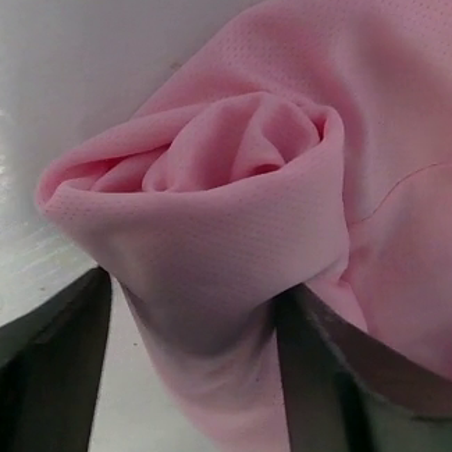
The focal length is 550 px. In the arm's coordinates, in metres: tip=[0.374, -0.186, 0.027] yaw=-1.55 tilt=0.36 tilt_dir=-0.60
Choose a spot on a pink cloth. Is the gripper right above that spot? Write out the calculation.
Pink cloth: at (373, 139)
Where the gripper would land: (193, 283)
Error right in the image: about 0.047 m
Error up in the image: about 0.037 m
Image right, in the arm's axes = (cos(yaw), sin(yaw)) = (cos(-1.55), sin(-1.55)) = (0.021, -1.000)
Image up, in the arm's axes = (-sin(yaw), cos(yaw)) = (1.000, 0.021)
Move = error right * image right + error up * image up = 0.047 * (0.021, -1.000) + 0.037 * (1.000, 0.021) = (0.038, -0.046) m
Goal = tip + move = (0.374, -0.186) + (0.038, -0.046) = (0.412, -0.232) m
Distance to move = sqrt(0.038^2 + (-0.046)^2) = 0.060 m
Lined up (within 0.02 m)? 0.060 >= 0.02, so no
